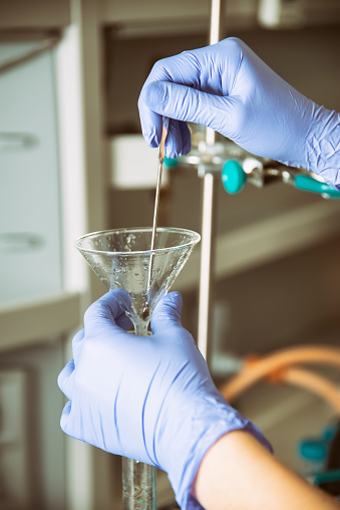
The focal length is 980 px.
- Work out how far the green valve handle near 233,177 is from the camera's viewpoint. In centimetres, please. Return JSON.
- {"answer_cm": 83.6}
- How far away does the funnel rim sit from the point where this was shot? In centimetres, please. Return JSON.
- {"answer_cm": 76.0}
- Roughly how much farther back than the glass funnel near 138,264 is the metal stand rod near 206,263? In centimetres, please. Return JSON.
- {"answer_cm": 24.3}
- Straight-line distance, the glass funnel near 138,264 to point 323,121? In centimetres, please. Return JSON.
- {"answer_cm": 22.1}
- What's the spatial distance between the metal stand rod near 206,263 and the funnel rim near 138,229? In centimetres, please. Return JSON.
- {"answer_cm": 18.9}
